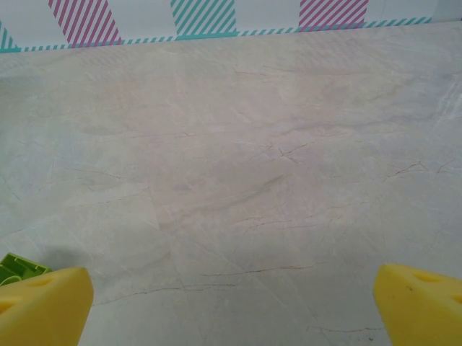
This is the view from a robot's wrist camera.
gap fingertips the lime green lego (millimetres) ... 141
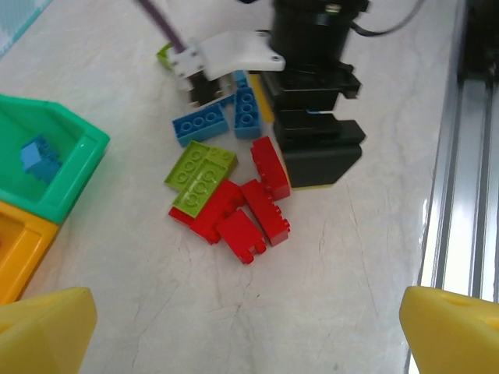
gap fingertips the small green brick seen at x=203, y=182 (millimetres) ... 240
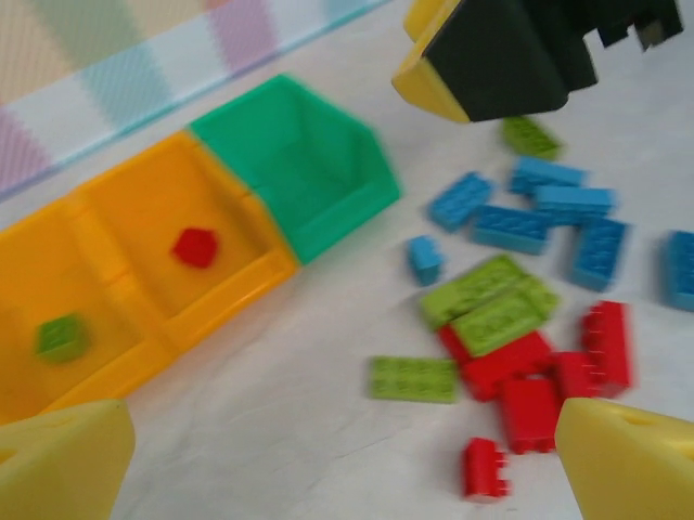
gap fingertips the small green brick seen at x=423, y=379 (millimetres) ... 241
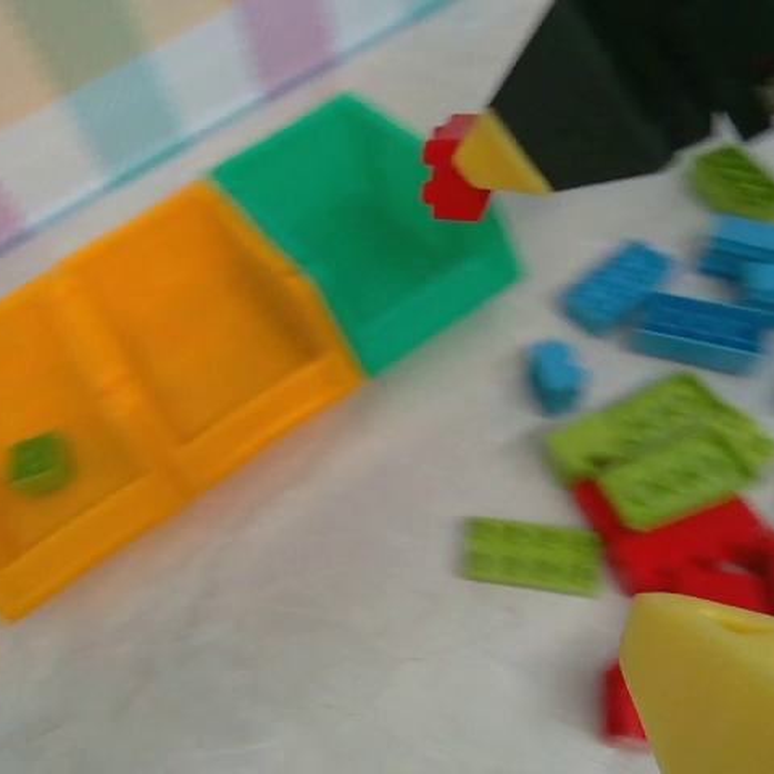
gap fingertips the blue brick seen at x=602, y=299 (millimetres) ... 343
